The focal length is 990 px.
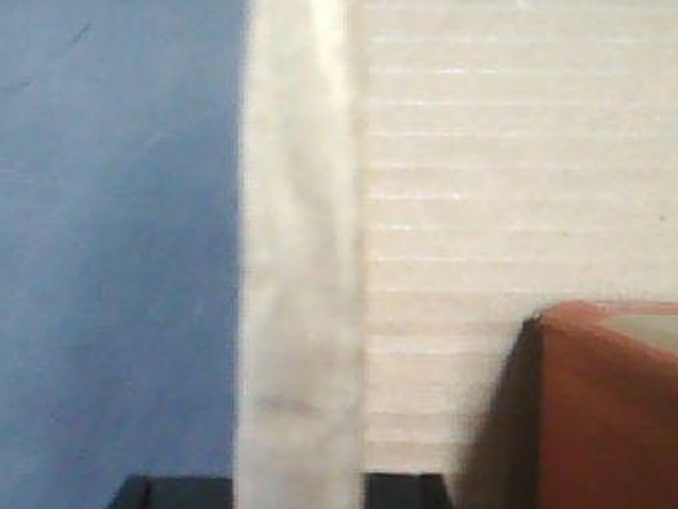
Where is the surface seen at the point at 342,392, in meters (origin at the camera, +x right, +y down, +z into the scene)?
(0.000, 0.010, 0.071)

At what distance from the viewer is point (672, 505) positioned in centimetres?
17.4

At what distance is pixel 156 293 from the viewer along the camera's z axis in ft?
1.97

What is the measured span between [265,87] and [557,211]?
0.655 ft

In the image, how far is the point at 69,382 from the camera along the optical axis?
559 millimetres

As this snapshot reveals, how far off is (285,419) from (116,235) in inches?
22.56

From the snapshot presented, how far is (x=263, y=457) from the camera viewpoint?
0.07 metres

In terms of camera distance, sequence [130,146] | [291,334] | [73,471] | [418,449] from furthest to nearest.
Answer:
[130,146] > [73,471] > [418,449] > [291,334]

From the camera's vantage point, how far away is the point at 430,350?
0.825 feet

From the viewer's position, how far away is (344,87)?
0.07m

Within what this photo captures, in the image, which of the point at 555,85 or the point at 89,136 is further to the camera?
the point at 89,136

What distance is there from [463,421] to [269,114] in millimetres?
195

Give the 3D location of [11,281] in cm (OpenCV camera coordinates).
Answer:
(-20.2, 1.7, 59.9)

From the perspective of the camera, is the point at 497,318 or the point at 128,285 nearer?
the point at 497,318

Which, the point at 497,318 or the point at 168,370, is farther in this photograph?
the point at 168,370

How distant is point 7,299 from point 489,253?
413 mm

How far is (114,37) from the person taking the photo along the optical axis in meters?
0.73

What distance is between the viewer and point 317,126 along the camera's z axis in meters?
0.07

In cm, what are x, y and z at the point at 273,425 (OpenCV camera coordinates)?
(-0.5, 1.2, 7.1)

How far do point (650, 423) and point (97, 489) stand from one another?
400mm

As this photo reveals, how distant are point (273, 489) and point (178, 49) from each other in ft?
2.22

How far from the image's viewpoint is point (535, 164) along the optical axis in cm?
25.7

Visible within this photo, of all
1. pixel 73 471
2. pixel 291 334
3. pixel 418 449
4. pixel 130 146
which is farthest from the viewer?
pixel 130 146
